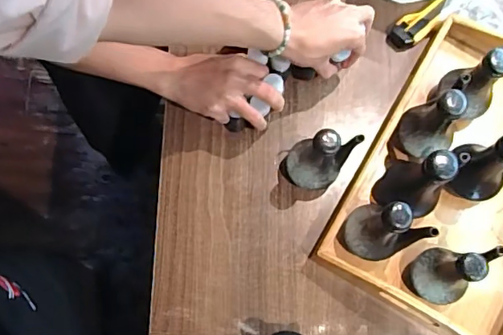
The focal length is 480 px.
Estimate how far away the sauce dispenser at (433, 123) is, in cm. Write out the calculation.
Edge pixels: (390, 144), (468, 102)
Real span ≈ 10.7 cm
Apparent span = √((468 - 390)² + (144 - 102)²) = 89 px
Distance = focal length × real span / apparent span = 480 × 10.7 / 89 = 57.7 cm
